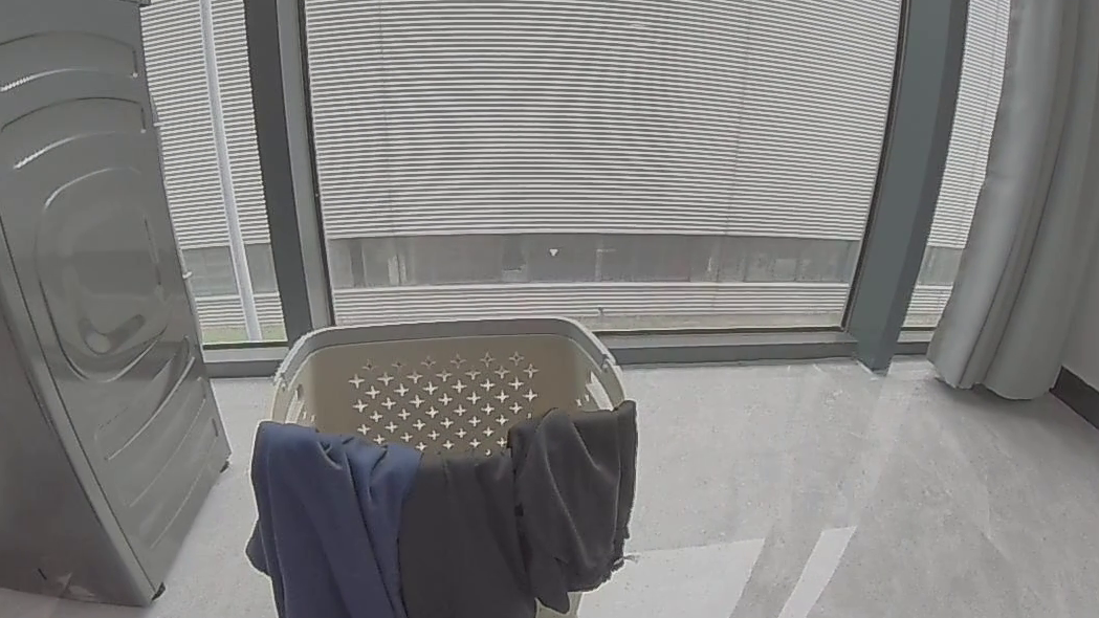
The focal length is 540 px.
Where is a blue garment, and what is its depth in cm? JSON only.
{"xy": [327, 535], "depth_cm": 49.6}
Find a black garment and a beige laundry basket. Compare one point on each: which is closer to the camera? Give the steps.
Black garment: at (522, 525), depth ≈ 52.1 cm
Beige laundry basket: at (432, 384), depth ≈ 76.1 cm
Compare the depths: 52.1 < 76.1
Closer: black garment
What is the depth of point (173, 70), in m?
1.01
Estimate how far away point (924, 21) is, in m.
0.95
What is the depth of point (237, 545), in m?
0.83
